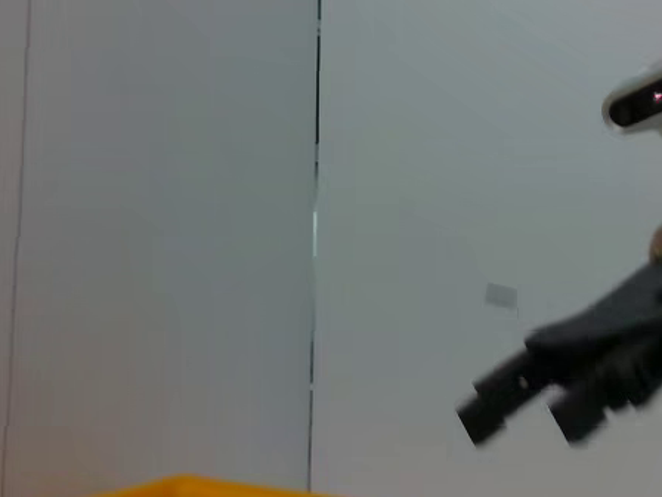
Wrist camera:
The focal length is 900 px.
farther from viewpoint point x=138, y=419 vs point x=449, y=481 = point x=449, y=481
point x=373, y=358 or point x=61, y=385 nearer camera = point x=61, y=385
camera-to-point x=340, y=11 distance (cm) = 95.1
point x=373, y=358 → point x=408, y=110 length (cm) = 25.5
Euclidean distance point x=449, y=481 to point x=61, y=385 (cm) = 41.7
